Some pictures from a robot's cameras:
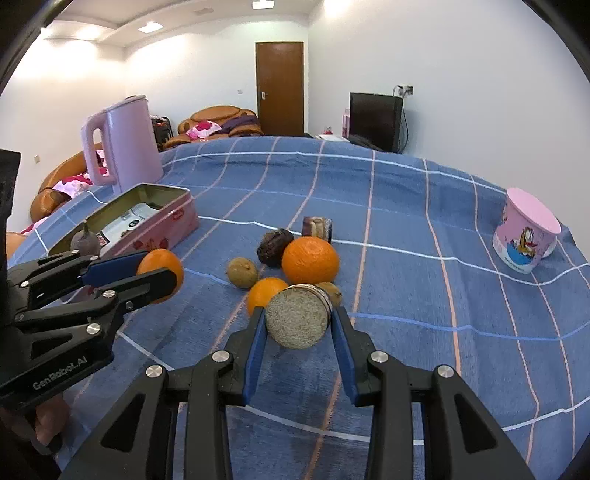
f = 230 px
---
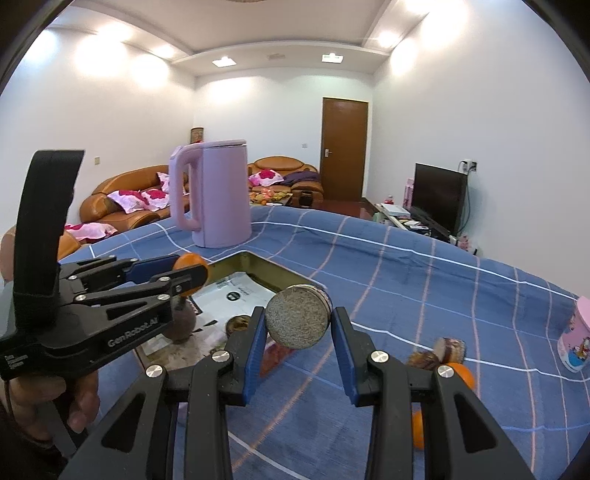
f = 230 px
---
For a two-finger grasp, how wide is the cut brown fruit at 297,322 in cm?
Width-wise, the cut brown fruit at 297,322 comes in at 3.2 centimetres.
